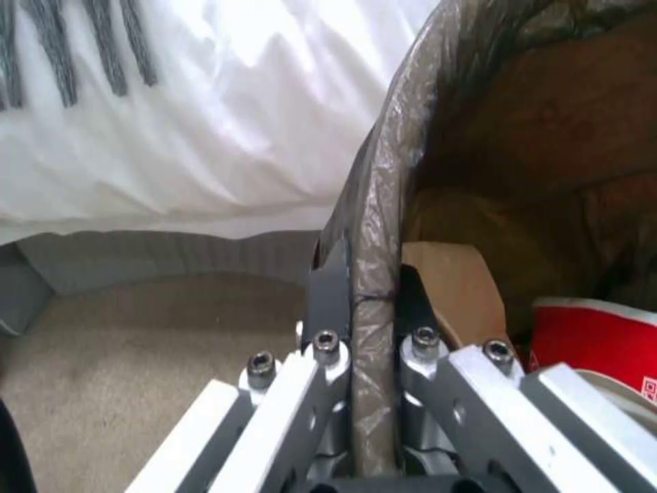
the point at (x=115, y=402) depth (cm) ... 58.4
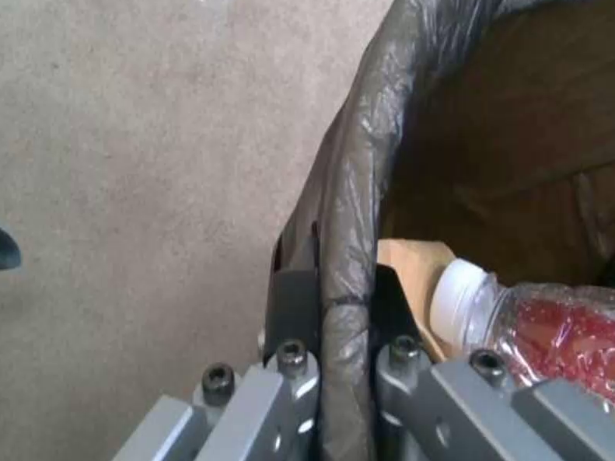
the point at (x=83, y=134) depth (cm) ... 43.3
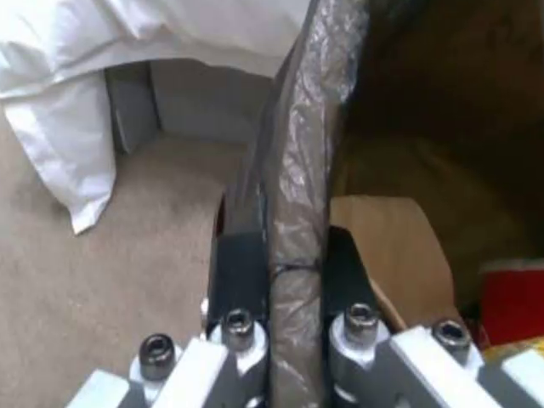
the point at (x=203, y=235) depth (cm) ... 74.0
